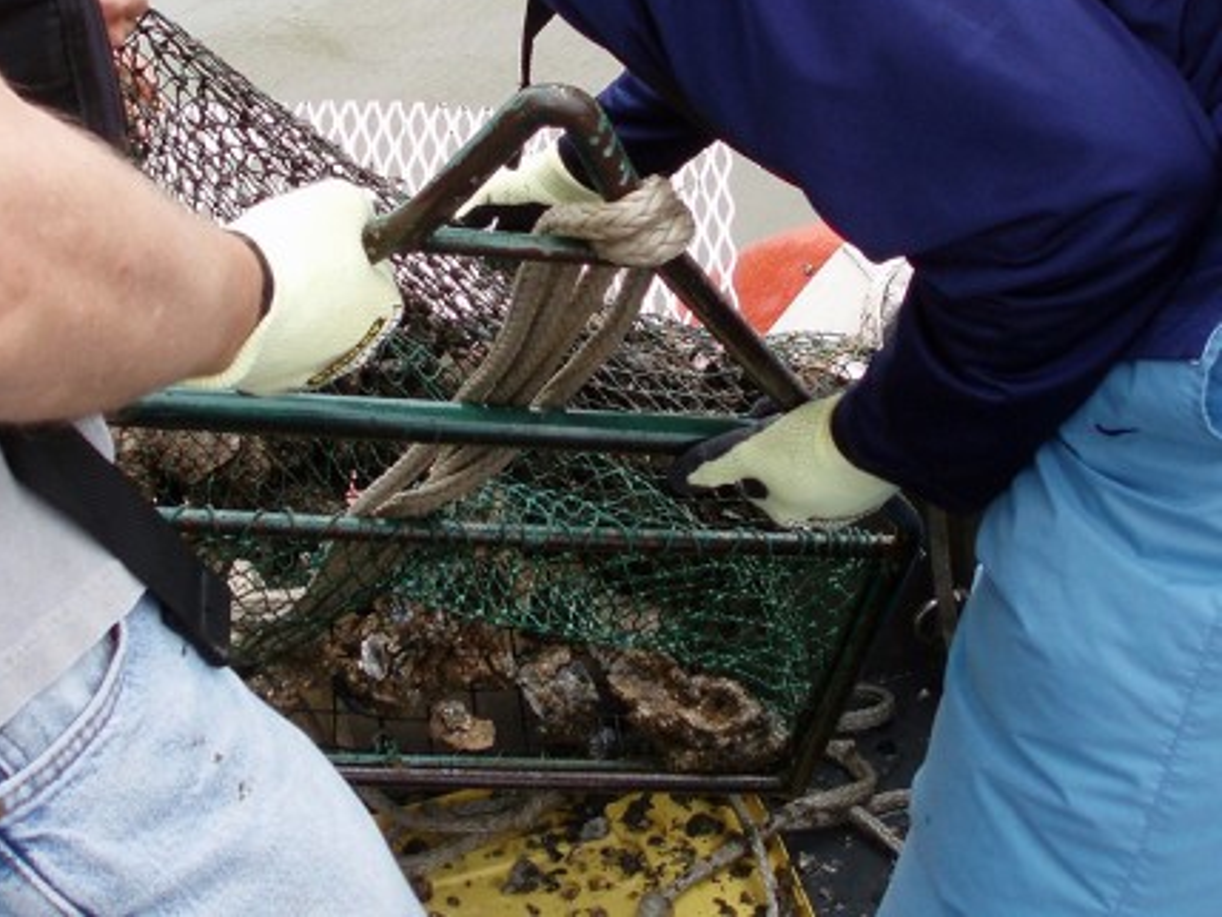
the black strap at (123, 528) distance from the rope at (525, 365):
1.5 feet
range the metal bar at (536, 536) to the white glove at (787, 471):
0.8 feet
the white glove at (787, 471) width across:
0.3 feet
the black strap at (123, 528) distance from lens:
5.0 feet
